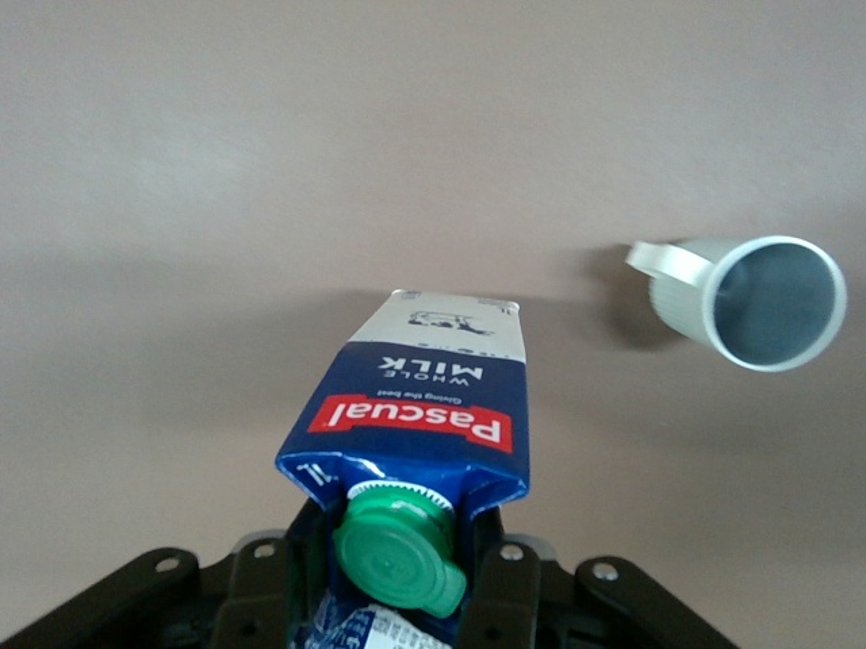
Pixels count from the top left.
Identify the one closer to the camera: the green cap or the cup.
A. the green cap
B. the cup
A
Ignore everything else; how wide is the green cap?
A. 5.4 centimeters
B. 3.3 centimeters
B
